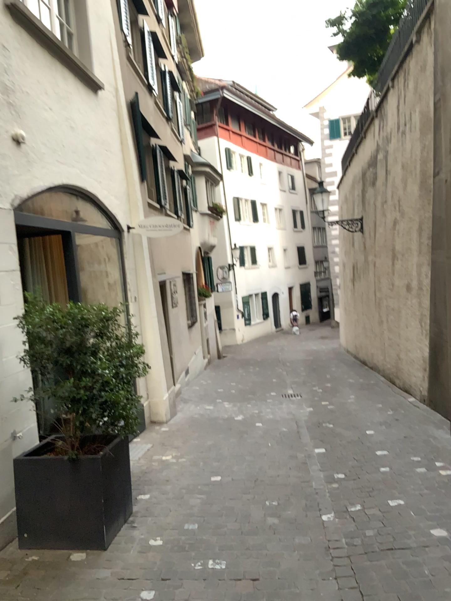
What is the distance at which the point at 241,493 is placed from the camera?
13.3ft

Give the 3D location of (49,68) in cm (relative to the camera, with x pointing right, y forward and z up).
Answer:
(-166, 472, 216)

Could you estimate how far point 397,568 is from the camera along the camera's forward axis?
279cm

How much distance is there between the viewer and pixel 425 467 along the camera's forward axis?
4305 millimetres

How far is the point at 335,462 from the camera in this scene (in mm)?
4645

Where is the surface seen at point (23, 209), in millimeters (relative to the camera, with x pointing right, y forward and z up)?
(-1618, 4020, 716)

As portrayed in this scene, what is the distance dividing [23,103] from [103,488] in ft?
10.0

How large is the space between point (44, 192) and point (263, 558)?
132 inches

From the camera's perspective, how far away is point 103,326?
11.8ft

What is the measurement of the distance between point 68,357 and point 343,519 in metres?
2.18

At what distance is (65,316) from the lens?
10.7 feet

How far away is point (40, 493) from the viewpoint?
331cm

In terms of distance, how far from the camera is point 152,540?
332 centimetres

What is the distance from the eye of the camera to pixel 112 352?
3.54 m

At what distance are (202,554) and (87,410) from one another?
115cm

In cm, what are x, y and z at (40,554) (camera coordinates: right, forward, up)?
(-120, 324, -164)
